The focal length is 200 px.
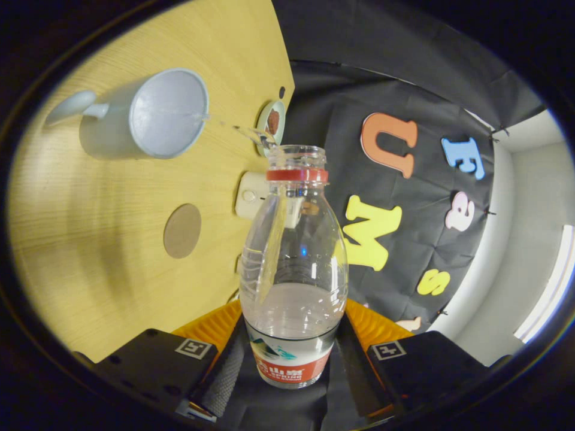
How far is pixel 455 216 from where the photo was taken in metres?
0.819

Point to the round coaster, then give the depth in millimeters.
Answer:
(182, 230), 293 millimeters

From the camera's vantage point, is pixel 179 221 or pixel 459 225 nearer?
pixel 179 221

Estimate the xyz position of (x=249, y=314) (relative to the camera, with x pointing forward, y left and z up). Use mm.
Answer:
(94, 22, -62)

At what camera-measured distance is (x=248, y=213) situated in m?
0.472

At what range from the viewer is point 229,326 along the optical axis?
0.093m

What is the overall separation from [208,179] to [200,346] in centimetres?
33.1

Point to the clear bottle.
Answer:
(293, 263)

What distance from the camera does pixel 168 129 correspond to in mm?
119

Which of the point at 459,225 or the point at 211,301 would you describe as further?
the point at 459,225

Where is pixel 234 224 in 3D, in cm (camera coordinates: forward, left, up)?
(51.7, 14.3, -2.8)

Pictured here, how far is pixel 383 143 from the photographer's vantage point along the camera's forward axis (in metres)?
0.758

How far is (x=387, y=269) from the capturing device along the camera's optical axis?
87.2cm

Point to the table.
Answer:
(84, 251)

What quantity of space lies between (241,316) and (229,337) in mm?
24

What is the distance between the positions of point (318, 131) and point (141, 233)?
772 mm

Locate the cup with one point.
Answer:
(156, 116)

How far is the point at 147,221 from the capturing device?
8.20 inches

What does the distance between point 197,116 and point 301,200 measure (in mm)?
138

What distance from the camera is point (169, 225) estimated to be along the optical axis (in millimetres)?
257

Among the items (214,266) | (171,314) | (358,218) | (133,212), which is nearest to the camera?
(133,212)
